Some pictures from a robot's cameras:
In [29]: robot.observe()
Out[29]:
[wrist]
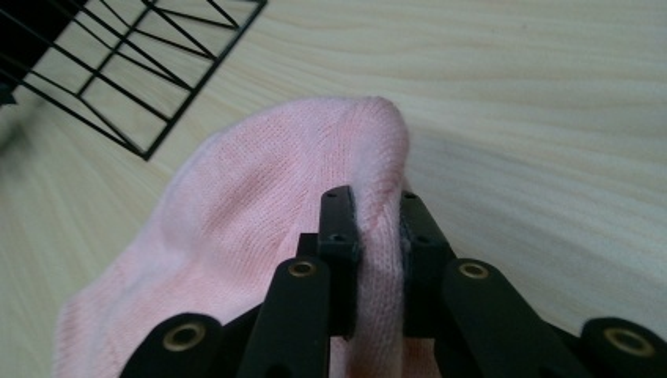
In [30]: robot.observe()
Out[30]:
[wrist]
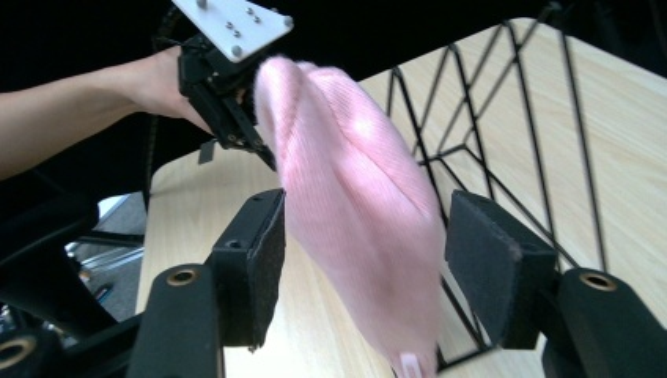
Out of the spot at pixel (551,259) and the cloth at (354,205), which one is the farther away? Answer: the cloth at (354,205)
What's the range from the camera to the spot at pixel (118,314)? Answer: ~1217mm
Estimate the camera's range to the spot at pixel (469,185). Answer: ~334mm
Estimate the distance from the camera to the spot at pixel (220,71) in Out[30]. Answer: ~254mm
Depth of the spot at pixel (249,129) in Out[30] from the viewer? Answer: ~279mm
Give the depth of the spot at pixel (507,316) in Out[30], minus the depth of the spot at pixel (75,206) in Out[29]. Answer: -206mm
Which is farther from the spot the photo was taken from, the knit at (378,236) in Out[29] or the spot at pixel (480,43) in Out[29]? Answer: the spot at pixel (480,43) in Out[29]
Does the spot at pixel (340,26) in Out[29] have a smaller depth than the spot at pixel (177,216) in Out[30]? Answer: yes
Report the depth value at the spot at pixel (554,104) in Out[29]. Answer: ~146mm
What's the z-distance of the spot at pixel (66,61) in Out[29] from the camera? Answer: ~431mm
